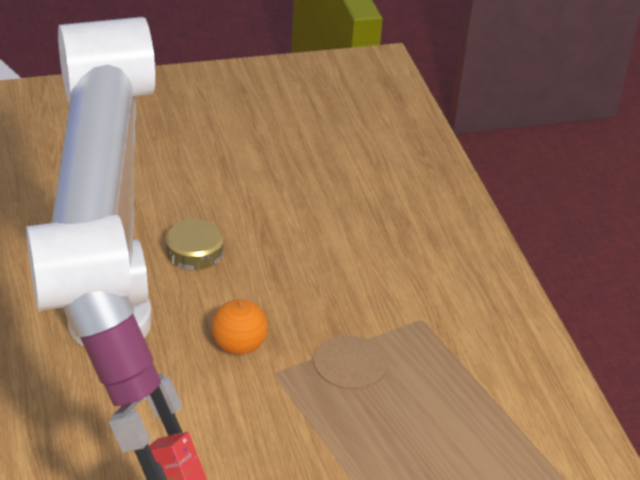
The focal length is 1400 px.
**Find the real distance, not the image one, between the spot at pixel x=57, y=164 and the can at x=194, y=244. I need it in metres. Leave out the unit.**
0.32

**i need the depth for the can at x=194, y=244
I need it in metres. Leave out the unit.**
2.03

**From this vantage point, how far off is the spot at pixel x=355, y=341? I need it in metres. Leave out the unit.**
1.94

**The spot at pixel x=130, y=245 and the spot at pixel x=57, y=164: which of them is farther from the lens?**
spot at pixel x=57, y=164

